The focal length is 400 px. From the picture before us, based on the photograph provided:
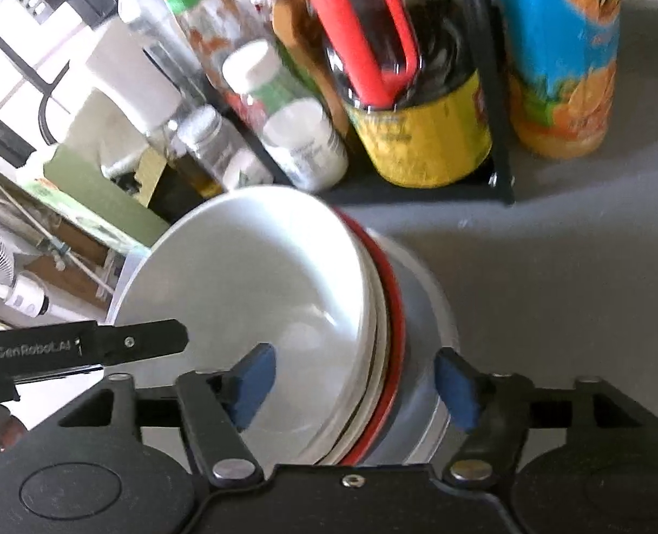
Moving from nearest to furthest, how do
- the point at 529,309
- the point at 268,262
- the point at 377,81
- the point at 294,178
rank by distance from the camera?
the point at 268,262 → the point at 377,81 → the point at 529,309 → the point at 294,178

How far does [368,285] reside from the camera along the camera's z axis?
0.142 metres

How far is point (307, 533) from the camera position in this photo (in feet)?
0.148

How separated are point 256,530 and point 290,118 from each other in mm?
297

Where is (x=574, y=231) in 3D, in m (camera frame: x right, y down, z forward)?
(0.173, -0.025, 0.245)

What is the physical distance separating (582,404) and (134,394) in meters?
0.101

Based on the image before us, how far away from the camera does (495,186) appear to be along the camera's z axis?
0.264m

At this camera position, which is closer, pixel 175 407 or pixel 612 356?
pixel 175 407

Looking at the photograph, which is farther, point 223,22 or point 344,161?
point 344,161

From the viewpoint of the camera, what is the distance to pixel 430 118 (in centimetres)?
22.7

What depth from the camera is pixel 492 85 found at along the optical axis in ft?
0.619

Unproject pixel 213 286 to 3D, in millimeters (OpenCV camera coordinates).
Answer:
(-60, 10, 202)

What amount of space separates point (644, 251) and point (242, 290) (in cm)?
26.3

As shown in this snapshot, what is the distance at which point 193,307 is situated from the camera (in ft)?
0.661

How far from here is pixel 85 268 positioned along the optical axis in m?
1.150

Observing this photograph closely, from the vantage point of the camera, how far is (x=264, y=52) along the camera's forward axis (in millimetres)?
246

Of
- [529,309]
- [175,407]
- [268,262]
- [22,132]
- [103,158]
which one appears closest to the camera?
[175,407]

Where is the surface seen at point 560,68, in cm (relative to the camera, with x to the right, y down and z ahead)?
(14.0, -12.2, 19.4)

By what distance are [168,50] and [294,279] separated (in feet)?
0.817

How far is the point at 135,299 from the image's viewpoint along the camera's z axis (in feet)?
0.637

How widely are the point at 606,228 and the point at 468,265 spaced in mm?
107

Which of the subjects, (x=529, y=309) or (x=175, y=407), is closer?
(x=175, y=407)

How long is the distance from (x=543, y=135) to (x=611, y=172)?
0.212 feet
